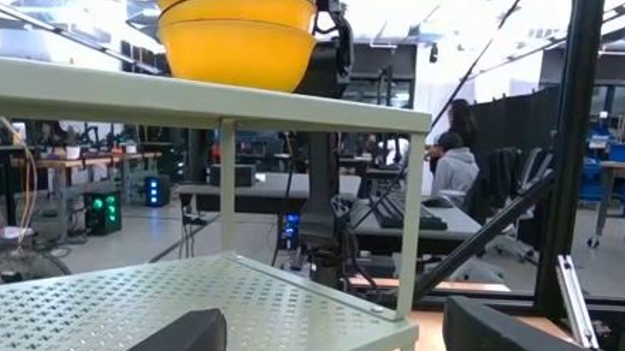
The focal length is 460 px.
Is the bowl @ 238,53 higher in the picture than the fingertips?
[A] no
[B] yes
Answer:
B
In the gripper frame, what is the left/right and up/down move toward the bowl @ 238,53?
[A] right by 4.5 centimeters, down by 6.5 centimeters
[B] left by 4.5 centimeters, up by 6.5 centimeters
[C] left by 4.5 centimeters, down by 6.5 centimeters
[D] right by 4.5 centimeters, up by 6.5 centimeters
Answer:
B
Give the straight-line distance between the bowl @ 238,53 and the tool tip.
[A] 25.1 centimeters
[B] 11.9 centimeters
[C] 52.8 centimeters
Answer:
A
